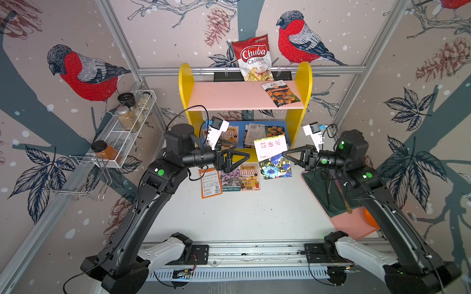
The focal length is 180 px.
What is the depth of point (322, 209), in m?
0.870
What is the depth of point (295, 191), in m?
0.935
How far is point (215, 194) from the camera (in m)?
0.923
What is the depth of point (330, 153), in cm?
54.8
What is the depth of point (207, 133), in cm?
50.9
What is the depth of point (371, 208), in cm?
45.6
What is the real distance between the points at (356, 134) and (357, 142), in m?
0.040
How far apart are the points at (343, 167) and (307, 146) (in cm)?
11.7
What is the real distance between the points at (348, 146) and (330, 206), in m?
0.518
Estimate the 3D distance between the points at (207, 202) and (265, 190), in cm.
30.6
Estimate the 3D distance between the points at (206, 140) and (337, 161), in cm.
39.3
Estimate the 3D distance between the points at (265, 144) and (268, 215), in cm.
42.9
